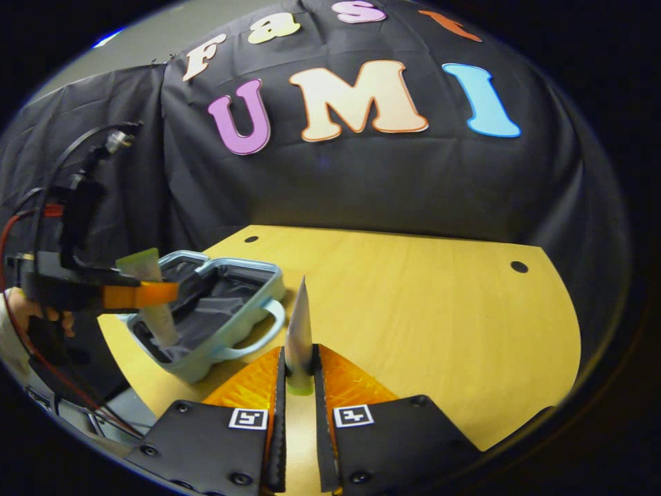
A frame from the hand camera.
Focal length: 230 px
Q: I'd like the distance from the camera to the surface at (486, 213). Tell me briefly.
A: Somewhere near 55.9 centimetres.
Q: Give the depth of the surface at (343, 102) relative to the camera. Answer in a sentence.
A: It's 53.0 centimetres away.
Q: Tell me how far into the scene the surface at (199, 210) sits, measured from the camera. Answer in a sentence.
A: The surface at (199, 210) sits about 93.8 centimetres away.
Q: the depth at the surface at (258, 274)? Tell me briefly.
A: 46.8 centimetres from the camera.
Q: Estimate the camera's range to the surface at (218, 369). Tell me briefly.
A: 29.1 centimetres from the camera.
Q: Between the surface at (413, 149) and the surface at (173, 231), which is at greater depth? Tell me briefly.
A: Farther: the surface at (173, 231)
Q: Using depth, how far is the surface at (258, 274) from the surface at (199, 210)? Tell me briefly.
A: Approximately 73.2 centimetres.
